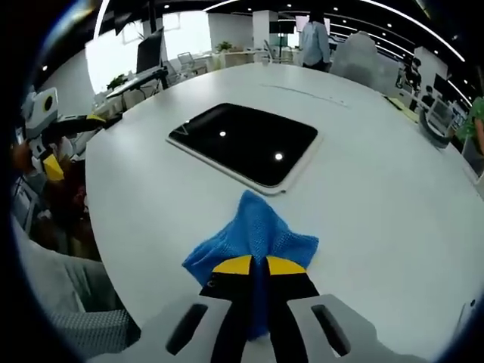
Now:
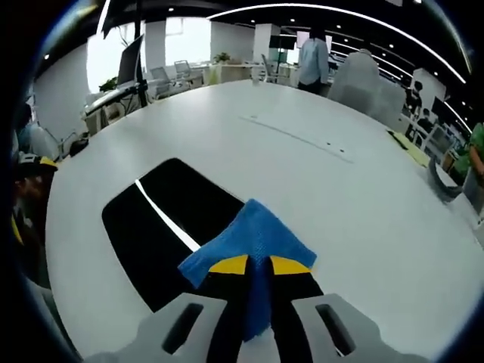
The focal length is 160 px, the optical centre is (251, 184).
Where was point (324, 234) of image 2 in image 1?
[334, 133]
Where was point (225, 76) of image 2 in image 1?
[230, 63]
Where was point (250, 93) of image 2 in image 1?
[262, 70]
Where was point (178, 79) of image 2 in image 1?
[183, 70]
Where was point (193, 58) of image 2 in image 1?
[195, 50]
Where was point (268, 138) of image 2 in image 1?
[286, 93]
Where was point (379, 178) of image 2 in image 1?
[372, 117]
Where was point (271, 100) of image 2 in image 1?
[282, 74]
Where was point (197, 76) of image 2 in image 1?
[200, 66]
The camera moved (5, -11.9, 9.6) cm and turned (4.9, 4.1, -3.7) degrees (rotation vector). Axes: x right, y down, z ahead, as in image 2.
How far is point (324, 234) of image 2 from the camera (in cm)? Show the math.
Match in image 1: (334, 133)
Lens distortion: too large to triangulate
Estimated depth ≈ 16.9 cm
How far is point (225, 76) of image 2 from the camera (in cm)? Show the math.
Match in image 1: (230, 63)
Lens distortion: too large to triangulate
Estimated depth ≈ 317.0 cm
